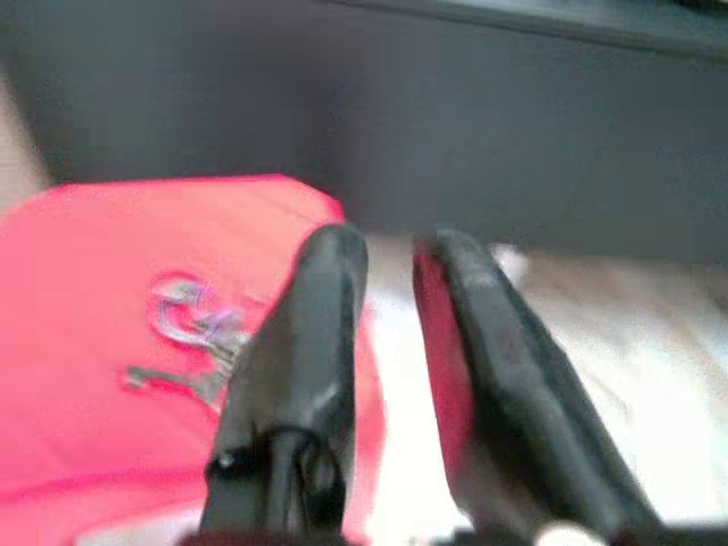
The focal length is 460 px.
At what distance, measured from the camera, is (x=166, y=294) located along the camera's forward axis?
11.57 inches

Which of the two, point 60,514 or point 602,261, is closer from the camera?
point 60,514

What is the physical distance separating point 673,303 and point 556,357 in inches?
37.63

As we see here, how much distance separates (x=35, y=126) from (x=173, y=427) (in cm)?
50.8

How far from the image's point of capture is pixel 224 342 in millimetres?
275

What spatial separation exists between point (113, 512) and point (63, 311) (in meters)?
0.125

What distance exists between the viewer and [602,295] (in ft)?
2.728

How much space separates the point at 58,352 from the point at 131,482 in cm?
9.0

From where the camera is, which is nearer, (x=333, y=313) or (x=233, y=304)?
(x=333, y=313)

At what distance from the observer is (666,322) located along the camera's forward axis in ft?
2.771

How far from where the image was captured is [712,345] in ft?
2.763

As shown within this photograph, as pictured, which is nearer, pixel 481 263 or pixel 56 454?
pixel 481 263

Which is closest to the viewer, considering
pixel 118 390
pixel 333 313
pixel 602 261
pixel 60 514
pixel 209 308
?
pixel 333 313

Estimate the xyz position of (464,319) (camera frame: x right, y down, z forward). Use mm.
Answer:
(15, 8, 65)

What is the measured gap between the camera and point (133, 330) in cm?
27.5

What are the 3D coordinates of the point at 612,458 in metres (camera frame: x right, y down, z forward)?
(0.037, 0.029, 0.065)

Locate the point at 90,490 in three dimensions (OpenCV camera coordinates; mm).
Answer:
(-133, 114, 225)

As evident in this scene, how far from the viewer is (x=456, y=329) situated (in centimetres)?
6.6

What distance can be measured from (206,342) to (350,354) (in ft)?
0.765

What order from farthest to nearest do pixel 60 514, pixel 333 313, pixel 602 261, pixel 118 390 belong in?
1. pixel 602 261
2. pixel 118 390
3. pixel 60 514
4. pixel 333 313

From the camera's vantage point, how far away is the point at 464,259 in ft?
0.248

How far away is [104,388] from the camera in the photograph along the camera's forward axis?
9.91 inches
